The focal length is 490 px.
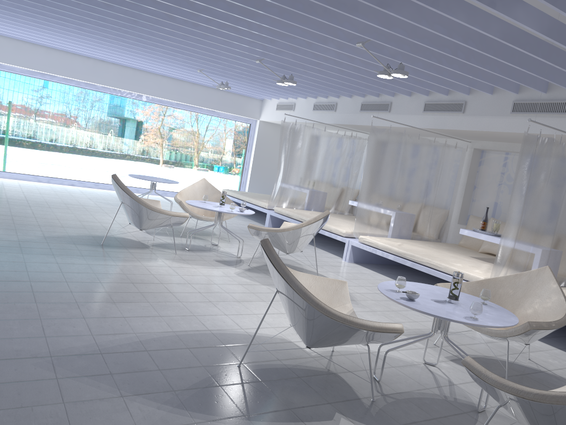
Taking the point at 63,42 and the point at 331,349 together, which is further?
the point at 63,42

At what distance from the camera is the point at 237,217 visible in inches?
364

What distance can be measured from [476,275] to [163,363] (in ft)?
11.4

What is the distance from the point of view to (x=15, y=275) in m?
3.70

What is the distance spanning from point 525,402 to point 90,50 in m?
8.59

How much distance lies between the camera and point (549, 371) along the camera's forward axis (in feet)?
12.0

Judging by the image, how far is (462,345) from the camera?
154 inches

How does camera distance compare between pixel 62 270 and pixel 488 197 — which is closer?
pixel 62 270

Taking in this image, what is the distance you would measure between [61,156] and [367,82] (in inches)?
287

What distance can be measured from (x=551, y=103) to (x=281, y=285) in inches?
174

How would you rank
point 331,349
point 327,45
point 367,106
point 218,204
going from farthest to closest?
point 367,106 → point 218,204 → point 327,45 → point 331,349

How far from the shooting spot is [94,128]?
11072 millimetres

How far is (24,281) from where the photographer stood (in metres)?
3.60

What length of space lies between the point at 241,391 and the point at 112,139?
390 inches

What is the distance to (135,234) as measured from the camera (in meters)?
6.00

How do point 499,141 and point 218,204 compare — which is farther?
point 499,141

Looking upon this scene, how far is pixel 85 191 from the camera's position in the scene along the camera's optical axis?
912 centimetres

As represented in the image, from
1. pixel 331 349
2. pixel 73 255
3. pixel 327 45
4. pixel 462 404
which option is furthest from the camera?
pixel 327 45

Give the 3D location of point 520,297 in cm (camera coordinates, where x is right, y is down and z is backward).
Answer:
(182, 66, -376)

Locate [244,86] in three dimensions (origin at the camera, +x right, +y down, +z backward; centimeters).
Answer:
(-77, -248, -968)

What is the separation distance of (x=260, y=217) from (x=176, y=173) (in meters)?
3.44

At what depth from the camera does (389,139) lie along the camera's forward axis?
21.9ft

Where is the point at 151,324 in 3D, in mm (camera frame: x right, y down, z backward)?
(-859, 732, -3207)
